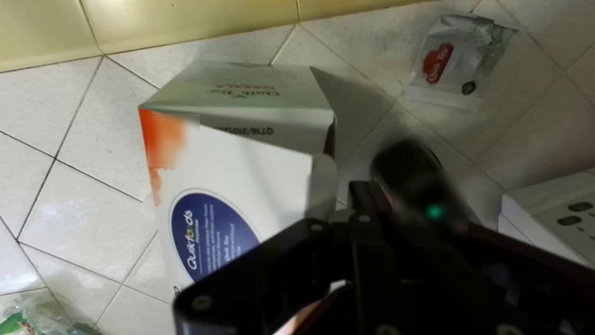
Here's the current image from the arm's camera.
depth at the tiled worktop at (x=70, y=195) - 0.321 m
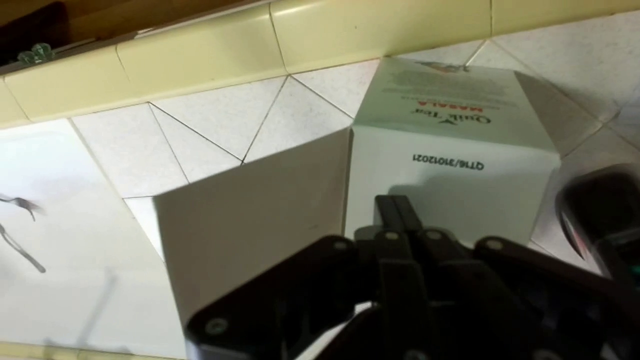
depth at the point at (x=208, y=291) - 0.139 m
